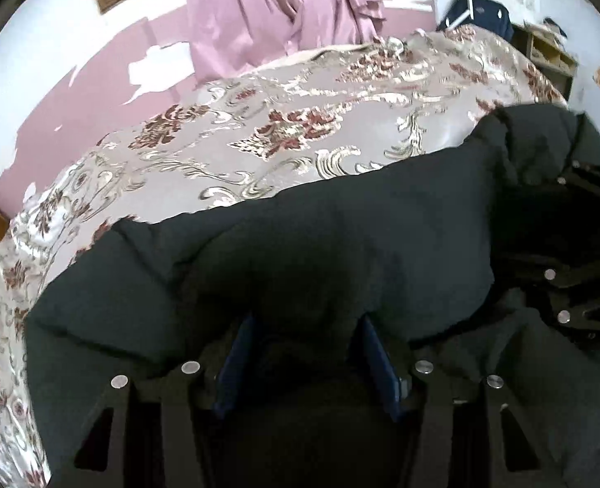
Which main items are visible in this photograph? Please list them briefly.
Black fabric, floral cover, pink cloth, gripper jaws
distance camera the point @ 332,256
11.1 centimetres
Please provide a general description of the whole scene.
A large piece of dark, soft fabric lies across a shiny cover with a floral pattern, and dark gripper jaws with round metallic fasteners reach in from the edges. Behind it are a pink and white wall with uneven patches and a draped pink cloth. A few other items are partly visible in the upper right corner.
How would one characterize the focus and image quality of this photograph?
Somewhat soft, with little detail in the dark areas
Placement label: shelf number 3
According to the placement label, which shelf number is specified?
The label specifies shelf number 3.
